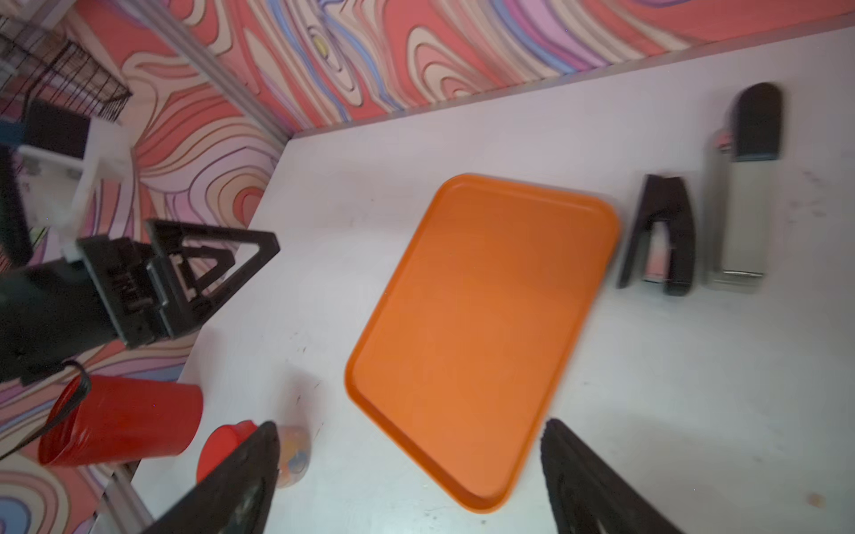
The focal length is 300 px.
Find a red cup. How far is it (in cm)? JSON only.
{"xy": [121, 419], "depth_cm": 42.4}
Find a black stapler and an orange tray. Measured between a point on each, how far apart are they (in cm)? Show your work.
Black stapler: at (662, 236), depth: about 26.4 cm
Orange tray: at (477, 332), depth: about 33.3 cm
Difference across the image: about 17.5 cm
Depth difference = 33.3 - 26.4 = 6.9 cm
Straight-line distance = sqrt(difference across the image^2 + depth difference^2) = sqrt(17.5^2 + 6.9^2) = 18.8 cm
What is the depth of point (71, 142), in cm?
18.5
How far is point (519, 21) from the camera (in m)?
0.400
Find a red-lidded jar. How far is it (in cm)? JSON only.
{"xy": [297, 455], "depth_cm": 36.7}
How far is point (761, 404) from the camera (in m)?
0.218
